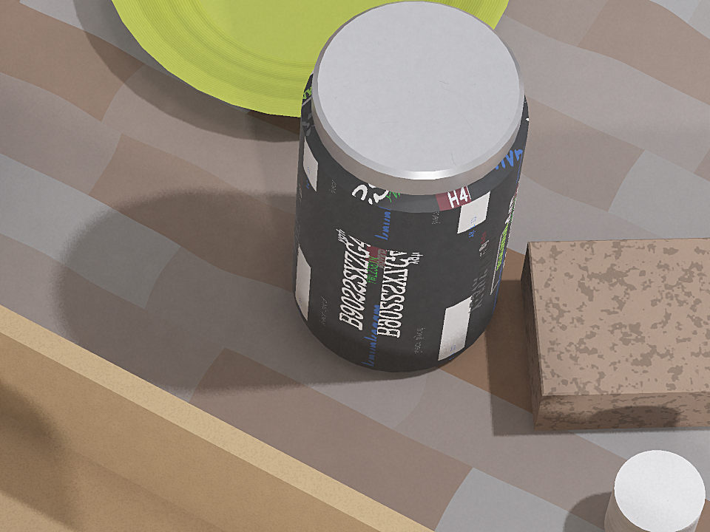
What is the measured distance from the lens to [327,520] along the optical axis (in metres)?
1.12

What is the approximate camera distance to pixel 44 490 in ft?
3.88

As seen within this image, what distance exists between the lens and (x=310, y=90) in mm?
1122

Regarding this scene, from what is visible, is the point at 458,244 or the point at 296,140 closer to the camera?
the point at 458,244

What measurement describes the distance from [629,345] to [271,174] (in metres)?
0.17

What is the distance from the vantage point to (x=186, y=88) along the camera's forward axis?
1281 millimetres

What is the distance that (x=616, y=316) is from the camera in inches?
47.22

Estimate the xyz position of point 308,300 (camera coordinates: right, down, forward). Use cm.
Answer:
(-1.9, 1.4, 120.3)

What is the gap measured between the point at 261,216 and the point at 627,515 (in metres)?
0.21

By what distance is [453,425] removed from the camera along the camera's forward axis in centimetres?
120.9

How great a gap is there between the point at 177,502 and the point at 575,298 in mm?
178

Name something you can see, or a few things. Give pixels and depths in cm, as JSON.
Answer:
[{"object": "cylinder", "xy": [655, 495], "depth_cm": 116.1}]

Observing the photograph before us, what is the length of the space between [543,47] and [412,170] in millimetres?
229

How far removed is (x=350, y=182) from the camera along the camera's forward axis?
1.10m

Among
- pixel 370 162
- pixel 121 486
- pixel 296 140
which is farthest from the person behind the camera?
pixel 296 140

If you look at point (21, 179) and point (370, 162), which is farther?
point (21, 179)

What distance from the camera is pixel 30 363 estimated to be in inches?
45.06

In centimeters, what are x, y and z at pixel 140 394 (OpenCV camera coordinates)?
(-8.0, 4.8, 112.6)
